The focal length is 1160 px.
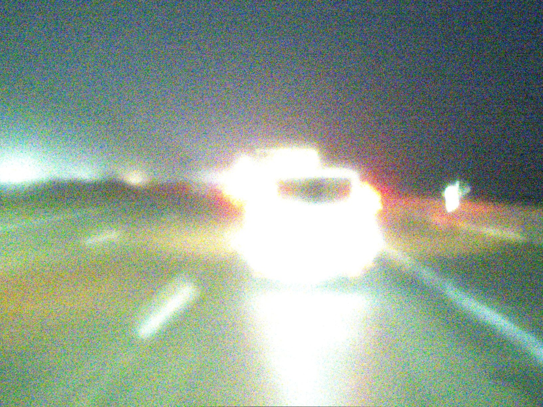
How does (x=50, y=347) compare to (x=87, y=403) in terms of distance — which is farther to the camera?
(x=50, y=347)

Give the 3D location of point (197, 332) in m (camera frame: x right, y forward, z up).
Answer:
(-0.75, 11.78, -1.30)

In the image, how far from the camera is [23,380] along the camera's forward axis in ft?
29.5

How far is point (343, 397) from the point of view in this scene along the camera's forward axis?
855 centimetres

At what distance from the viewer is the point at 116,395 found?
8.49 metres

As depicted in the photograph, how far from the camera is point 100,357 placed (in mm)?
10227

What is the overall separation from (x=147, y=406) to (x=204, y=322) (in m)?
5.05

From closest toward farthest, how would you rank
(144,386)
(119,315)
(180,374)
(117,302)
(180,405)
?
(180,405)
(144,386)
(180,374)
(119,315)
(117,302)

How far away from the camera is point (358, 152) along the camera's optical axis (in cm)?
1588

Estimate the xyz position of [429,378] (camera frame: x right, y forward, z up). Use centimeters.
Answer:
(126, 928, -139)

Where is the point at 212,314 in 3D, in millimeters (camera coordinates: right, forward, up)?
(-706, 13946, -1319)

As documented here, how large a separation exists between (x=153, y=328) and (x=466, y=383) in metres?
4.33

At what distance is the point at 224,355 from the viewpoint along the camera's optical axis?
34.4ft

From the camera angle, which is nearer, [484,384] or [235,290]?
[484,384]

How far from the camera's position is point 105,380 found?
9.10 m

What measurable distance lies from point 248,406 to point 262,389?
512 millimetres

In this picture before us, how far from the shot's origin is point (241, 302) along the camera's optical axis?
15.3 metres

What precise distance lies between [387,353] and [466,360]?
0.89 metres

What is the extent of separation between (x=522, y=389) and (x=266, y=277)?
7.25 m

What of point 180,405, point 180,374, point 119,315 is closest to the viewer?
point 180,405

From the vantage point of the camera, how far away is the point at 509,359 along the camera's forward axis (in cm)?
1061

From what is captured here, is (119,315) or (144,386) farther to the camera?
(119,315)

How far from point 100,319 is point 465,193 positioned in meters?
28.8
